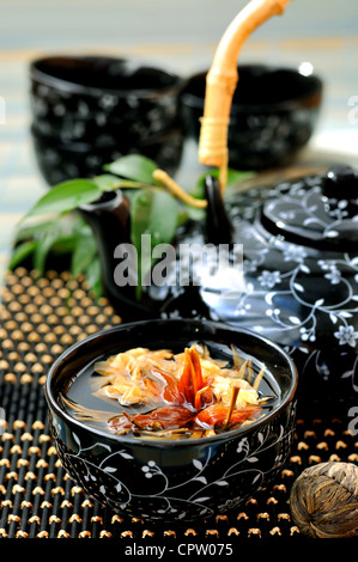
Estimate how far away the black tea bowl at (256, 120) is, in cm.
67.8
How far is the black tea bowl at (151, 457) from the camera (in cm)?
41.1
